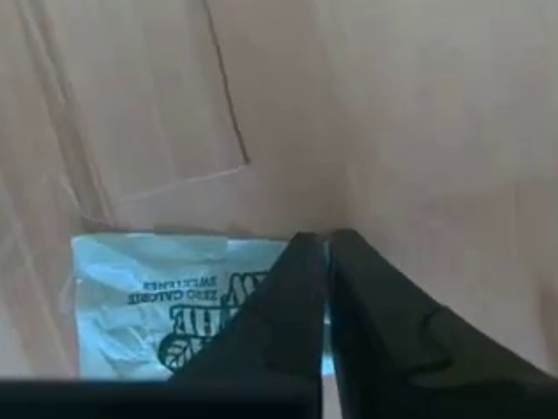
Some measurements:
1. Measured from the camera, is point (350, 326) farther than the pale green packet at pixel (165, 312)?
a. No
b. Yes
a.
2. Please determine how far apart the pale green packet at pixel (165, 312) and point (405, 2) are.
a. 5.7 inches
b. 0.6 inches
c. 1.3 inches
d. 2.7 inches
d.
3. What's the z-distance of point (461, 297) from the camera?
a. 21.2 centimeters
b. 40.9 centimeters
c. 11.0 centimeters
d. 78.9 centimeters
c.
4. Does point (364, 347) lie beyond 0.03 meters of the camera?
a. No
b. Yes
b.
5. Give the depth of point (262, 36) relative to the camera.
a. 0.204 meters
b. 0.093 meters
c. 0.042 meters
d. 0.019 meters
b.
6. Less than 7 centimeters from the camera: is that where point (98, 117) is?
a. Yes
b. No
b.
